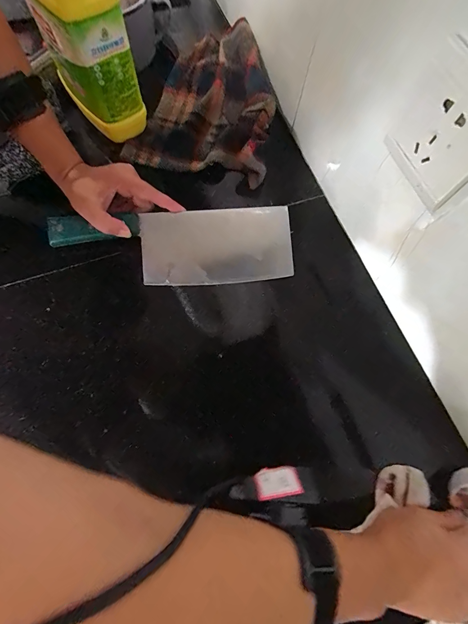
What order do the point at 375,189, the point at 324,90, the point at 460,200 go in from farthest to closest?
the point at 324,90 → the point at 375,189 → the point at 460,200

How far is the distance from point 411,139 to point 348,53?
0.470ft

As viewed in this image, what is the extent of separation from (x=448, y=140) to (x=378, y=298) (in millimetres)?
191

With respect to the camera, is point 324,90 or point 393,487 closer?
point 393,487

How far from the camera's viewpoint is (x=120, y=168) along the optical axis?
34.8cm

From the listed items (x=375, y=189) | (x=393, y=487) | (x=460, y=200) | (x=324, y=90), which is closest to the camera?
(x=460, y=200)

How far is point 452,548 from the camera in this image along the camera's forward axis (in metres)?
0.242

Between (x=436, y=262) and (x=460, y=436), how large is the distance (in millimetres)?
196

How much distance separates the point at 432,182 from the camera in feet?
0.836

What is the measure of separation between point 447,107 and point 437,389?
0.279m

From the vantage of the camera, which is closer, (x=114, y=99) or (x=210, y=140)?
(x=114, y=99)

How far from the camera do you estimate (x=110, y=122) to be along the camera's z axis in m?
0.383

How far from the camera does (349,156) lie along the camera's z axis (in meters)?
0.350

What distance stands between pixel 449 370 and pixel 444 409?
52 millimetres

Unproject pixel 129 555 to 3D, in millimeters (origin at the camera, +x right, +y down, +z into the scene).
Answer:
(-53, 123, 148)

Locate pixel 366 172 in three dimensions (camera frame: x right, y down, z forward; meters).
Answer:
(0.151, -0.159, 0.334)

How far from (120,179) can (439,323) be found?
1.268 ft

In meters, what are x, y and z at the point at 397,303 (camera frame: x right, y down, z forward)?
(0.197, -0.010, 0.352)

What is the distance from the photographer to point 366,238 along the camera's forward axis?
0.371 meters

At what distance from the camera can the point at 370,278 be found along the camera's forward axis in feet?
1.258

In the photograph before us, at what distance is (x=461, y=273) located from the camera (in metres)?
0.263

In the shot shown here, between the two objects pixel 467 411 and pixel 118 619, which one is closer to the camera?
pixel 118 619

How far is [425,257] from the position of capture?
293mm
